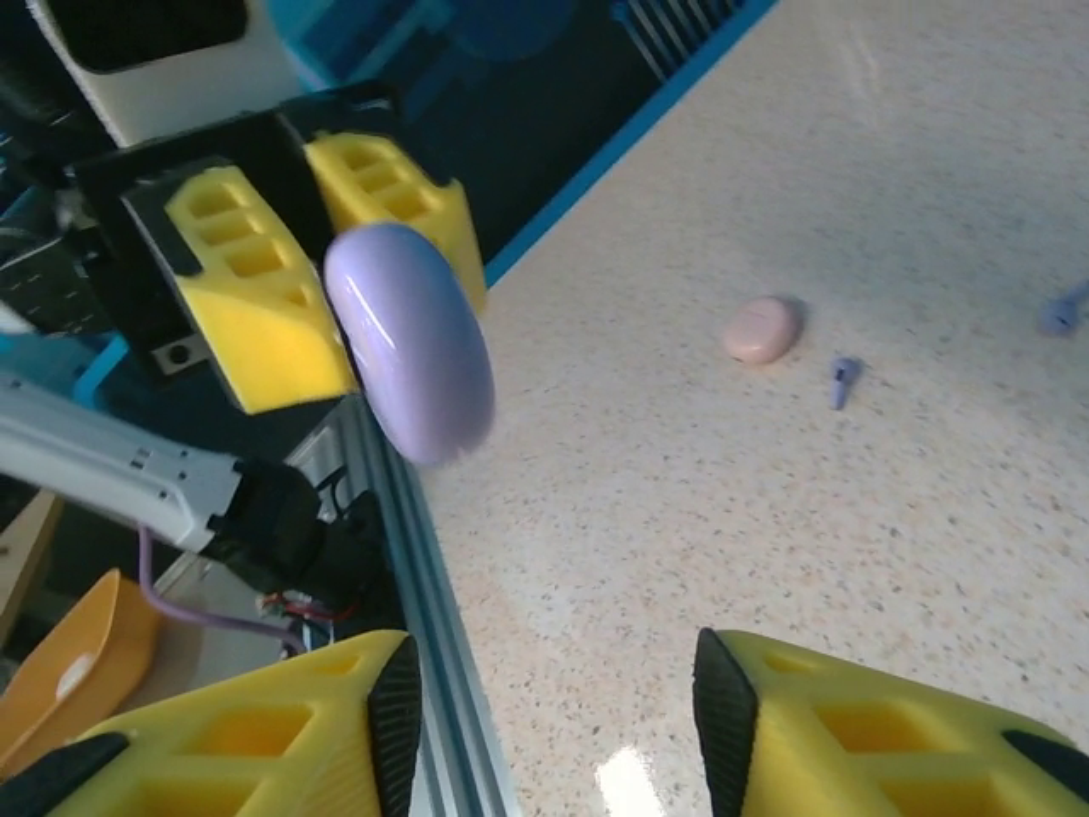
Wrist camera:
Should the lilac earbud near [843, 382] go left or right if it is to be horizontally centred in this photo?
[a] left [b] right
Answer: [a]
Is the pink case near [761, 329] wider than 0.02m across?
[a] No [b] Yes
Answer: [b]
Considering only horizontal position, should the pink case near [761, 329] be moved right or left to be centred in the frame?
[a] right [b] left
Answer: [b]
